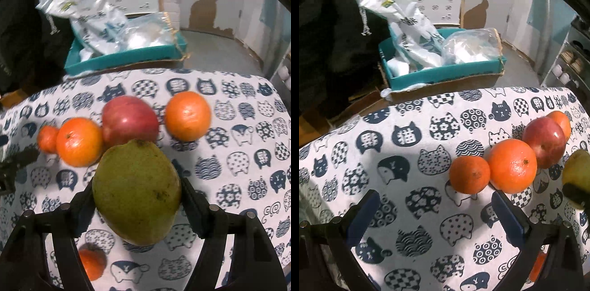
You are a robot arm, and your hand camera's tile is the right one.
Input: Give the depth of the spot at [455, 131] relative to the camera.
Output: about 184 millimeters
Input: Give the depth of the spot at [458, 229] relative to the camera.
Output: about 136 millimeters
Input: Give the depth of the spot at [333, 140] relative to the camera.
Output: about 154 millimeters
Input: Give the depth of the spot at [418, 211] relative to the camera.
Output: about 135 millimeters
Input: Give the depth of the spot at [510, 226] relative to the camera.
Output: about 71 millimeters
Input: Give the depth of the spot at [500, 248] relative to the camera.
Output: about 128 millimeters
